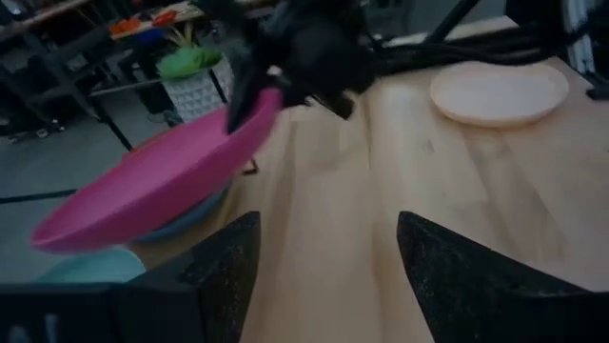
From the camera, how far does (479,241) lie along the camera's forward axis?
32.9 cm

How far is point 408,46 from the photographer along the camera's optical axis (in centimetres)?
65.4

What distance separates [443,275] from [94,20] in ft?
14.583

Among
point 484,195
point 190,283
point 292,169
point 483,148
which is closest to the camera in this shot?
point 190,283

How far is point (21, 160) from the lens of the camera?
3.083 metres

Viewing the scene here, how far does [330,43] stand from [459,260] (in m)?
0.201

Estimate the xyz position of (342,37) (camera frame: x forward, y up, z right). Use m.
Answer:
(0.232, 0.104, 0.027)

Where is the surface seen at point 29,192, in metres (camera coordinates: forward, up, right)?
(2.559, -0.152, -2.324)

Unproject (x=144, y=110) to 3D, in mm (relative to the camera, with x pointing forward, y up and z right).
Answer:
(3179, 661, -1687)

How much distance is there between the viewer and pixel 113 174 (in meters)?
0.299

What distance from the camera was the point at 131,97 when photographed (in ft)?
11.720

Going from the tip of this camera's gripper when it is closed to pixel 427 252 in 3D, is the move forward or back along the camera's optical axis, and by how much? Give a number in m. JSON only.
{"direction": "back", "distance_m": 0.024}

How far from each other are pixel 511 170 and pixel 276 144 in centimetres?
36.1

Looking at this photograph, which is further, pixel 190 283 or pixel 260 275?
pixel 260 275

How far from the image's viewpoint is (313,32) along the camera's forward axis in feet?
0.804

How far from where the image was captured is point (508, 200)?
1.167ft

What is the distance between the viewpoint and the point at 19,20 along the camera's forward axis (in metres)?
2.767

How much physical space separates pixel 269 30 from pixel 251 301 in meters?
0.276

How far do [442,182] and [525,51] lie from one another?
405mm

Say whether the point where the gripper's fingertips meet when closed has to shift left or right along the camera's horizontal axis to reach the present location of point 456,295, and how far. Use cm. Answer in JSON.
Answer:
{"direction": "right", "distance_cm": 2.6}

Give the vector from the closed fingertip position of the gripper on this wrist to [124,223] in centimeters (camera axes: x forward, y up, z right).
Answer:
(7.8, -1.1, -12.2)

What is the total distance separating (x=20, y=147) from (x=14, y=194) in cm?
114.4

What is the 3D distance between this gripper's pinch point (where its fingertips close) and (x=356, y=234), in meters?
0.272

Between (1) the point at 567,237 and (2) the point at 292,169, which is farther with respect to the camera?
(2) the point at 292,169

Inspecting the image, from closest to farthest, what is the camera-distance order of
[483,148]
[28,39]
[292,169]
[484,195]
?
[484,195] < [483,148] < [292,169] < [28,39]

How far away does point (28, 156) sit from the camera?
3123mm

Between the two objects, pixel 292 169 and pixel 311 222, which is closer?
pixel 311 222
